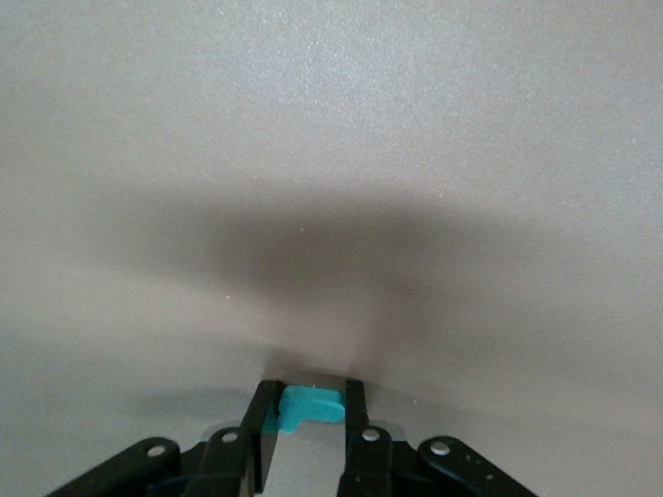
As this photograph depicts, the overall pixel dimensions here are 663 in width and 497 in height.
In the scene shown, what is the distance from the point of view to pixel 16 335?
0.491ft

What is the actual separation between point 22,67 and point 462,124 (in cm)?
14.1

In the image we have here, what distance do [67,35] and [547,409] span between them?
212 millimetres

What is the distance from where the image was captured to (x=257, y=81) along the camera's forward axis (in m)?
0.126

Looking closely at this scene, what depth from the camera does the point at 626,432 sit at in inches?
6.18

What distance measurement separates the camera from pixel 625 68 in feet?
0.405

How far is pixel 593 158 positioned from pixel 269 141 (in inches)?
4.17

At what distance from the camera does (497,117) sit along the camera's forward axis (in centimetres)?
12.8

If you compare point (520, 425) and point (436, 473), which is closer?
point (436, 473)

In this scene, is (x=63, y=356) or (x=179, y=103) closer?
(x=179, y=103)

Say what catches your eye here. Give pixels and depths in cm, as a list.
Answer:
- small teal letter (316, 407): 14.8 cm

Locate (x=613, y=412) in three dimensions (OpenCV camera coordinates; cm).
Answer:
(10.8, 6.2, 15.5)

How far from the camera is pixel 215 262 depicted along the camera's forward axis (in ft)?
0.463

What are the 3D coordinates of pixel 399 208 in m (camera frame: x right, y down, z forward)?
(0.022, -0.015, 0.136)

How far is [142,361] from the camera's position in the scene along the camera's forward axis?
0.498 ft

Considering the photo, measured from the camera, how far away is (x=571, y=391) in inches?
6.00

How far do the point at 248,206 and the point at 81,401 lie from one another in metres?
0.104

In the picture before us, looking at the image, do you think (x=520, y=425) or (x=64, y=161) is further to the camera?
(x=520, y=425)
